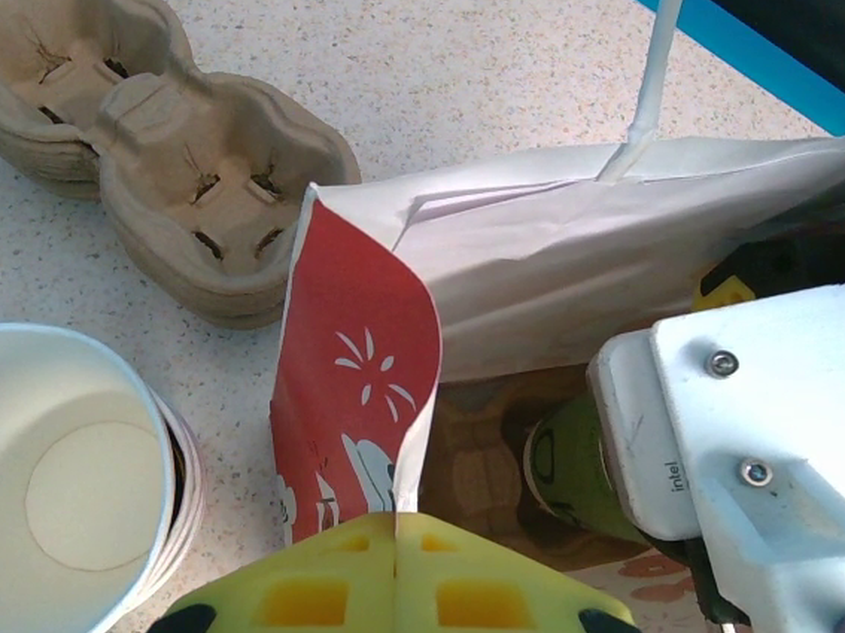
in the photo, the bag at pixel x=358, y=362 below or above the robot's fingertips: above
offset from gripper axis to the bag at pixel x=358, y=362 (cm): 0.7 to the left, then 2.3 up
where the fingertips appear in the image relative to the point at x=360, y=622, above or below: above
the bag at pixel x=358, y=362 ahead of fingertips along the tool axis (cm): 1.8
